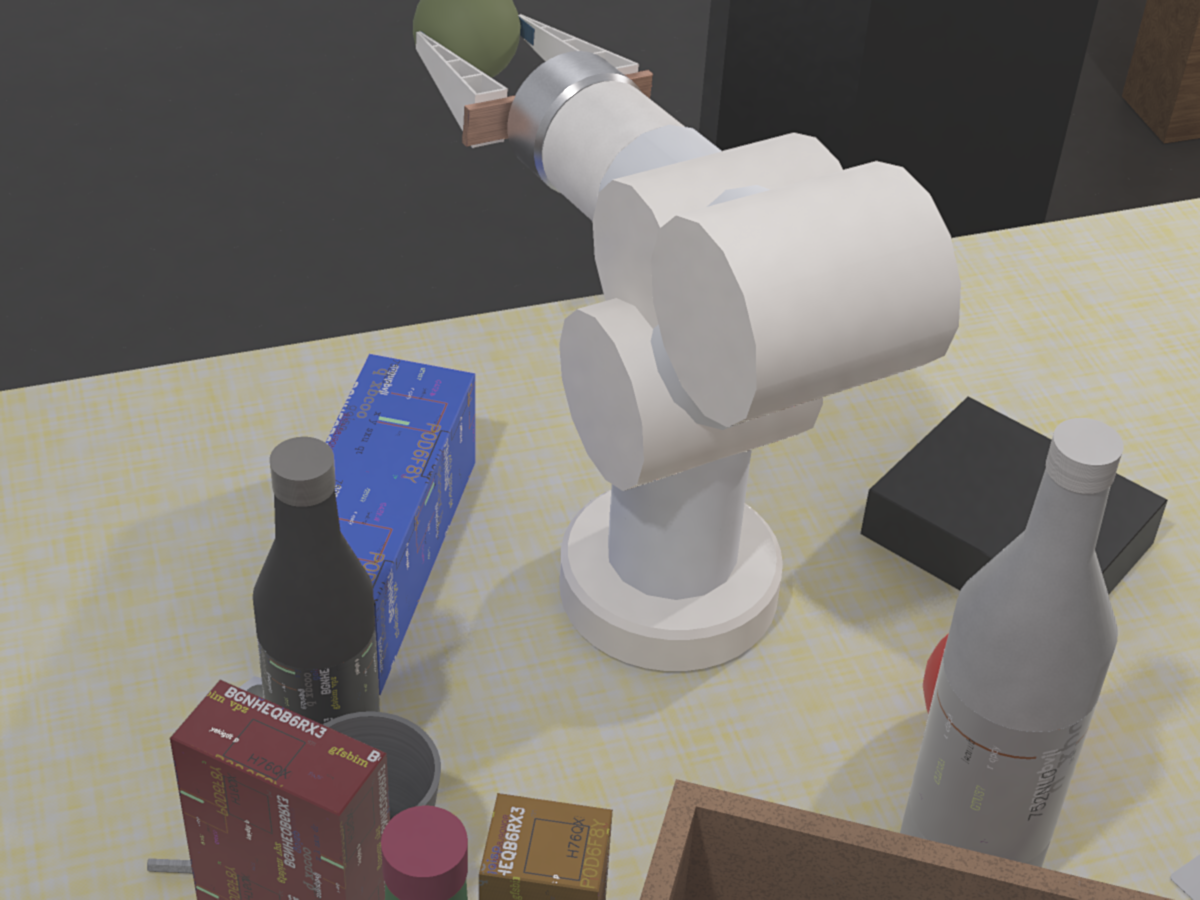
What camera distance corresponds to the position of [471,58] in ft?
3.929

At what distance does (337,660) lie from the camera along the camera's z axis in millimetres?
978

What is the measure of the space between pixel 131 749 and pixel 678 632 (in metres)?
0.310

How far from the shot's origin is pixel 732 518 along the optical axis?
110.6 centimetres

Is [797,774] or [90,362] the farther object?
[90,362]

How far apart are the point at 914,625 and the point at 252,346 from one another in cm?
144.8

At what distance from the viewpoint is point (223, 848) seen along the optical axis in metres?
0.912

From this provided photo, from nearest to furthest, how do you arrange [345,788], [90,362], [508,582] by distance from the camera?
[345,788]
[508,582]
[90,362]

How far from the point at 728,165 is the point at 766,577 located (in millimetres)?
264

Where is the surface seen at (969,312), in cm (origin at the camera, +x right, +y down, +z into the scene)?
(26.2, -9.7, 139.2)

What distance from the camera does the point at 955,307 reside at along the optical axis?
2.959 feet

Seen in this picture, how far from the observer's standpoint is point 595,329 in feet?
3.355

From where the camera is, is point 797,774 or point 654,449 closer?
point 654,449

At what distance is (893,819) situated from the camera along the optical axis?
3.501 feet

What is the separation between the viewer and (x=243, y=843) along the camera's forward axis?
0.900m

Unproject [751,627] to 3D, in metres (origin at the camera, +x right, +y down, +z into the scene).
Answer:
(0.087, 0.102, 1.134)

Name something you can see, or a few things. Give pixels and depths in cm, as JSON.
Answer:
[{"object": "bottle", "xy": [313, 595], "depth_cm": 95.3}]

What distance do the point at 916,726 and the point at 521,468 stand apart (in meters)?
0.306
